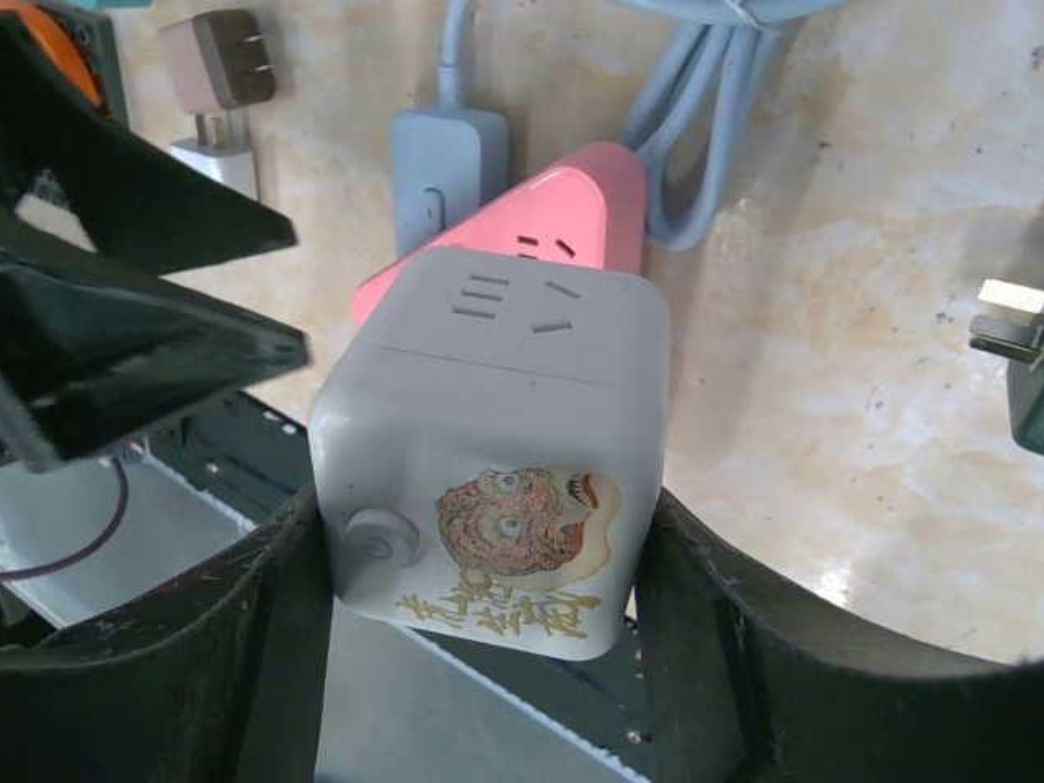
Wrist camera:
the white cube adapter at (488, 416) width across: 54 mm
